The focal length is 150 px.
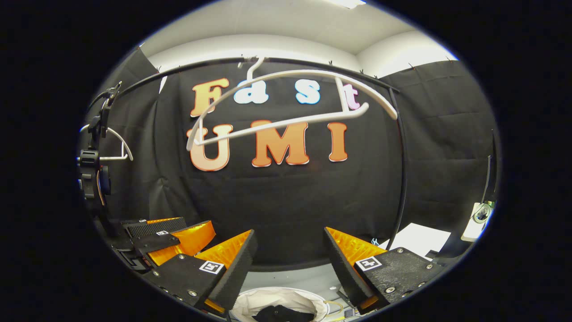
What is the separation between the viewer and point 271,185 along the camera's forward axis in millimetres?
869

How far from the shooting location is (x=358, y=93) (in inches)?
40.73

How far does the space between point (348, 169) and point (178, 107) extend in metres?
1.348

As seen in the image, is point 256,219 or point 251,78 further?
point 256,219

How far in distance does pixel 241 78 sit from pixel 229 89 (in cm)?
12.6

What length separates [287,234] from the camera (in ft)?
2.953

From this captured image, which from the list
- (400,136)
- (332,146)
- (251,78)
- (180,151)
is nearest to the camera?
(251,78)

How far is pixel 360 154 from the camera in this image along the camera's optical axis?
1.027m

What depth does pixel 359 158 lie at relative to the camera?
40.23 inches

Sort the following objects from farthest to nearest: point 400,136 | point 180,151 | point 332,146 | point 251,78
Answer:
1. point 332,146
2. point 180,151
3. point 400,136
4. point 251,78

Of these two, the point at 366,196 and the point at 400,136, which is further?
the point at 366,196

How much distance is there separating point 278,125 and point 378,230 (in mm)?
1552

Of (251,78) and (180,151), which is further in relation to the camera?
(180,151)

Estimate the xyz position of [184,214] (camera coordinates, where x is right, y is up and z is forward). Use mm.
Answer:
(-716, -397, 759)

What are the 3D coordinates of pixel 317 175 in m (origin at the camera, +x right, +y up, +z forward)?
(0.208, -0.087, 0.936)

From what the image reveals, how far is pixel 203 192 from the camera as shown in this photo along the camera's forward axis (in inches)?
31.20

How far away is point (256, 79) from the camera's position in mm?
208

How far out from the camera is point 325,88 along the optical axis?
988 mm

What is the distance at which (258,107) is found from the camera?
87.9 centimetres

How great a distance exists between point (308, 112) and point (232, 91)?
2.692 feet

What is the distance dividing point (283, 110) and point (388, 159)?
1048 millimetres

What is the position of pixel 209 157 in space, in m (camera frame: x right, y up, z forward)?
(-0.485, 0.049, 0.802)

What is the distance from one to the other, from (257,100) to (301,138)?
0.432m
